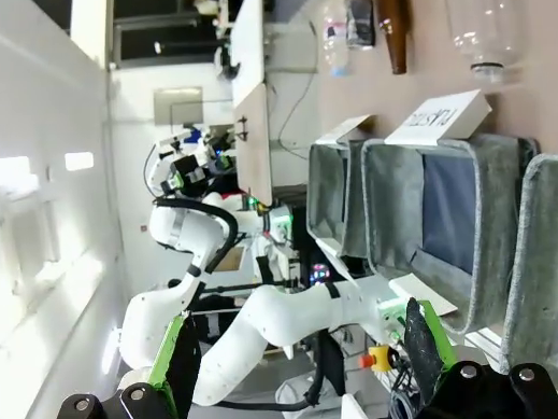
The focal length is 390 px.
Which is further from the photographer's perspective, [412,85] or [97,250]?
[97,250]

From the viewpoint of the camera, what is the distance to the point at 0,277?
2.313 metres

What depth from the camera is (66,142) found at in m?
3.686

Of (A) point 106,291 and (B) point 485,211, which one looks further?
(A) point 106,291

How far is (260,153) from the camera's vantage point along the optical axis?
200.1cm

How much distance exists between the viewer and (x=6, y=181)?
2547 mm

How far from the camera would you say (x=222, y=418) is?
3623 mm

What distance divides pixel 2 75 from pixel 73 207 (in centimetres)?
169.1

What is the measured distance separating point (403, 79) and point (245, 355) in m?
0.680

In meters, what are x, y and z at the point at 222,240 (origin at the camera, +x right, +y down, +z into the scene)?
(-0.135, 0.073, 0.915)

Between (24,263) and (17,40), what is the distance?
1.919 m

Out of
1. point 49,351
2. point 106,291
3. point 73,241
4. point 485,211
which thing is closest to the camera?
point 485,211

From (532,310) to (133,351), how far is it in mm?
806

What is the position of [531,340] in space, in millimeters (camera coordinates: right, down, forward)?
(255, 130, 320)

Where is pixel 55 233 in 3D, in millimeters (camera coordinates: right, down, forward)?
(-2116, 204, 3272)

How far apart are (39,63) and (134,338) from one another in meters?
3.446

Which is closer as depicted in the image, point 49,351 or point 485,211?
point 485,211

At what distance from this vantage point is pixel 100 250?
4.375 m

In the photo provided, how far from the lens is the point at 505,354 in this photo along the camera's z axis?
31.3 centimetres

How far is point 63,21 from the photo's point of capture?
12.839ft

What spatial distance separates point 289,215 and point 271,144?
37.5 centimetres

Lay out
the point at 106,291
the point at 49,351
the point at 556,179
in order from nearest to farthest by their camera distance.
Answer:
the point at 556,179, the point at 49,351, the point at 106,291

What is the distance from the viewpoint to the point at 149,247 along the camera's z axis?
534.8 cm
